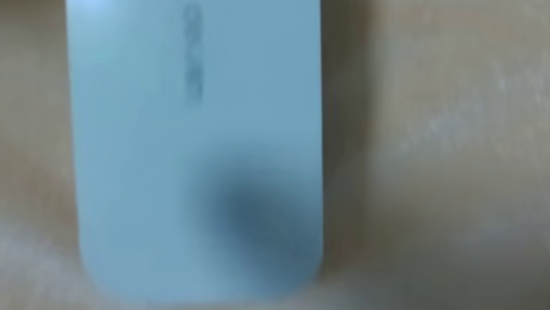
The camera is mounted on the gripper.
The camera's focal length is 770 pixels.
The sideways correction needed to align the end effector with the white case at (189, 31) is 1.4 centimeters to the left.
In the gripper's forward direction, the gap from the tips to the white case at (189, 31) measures 7.2 centimeters.
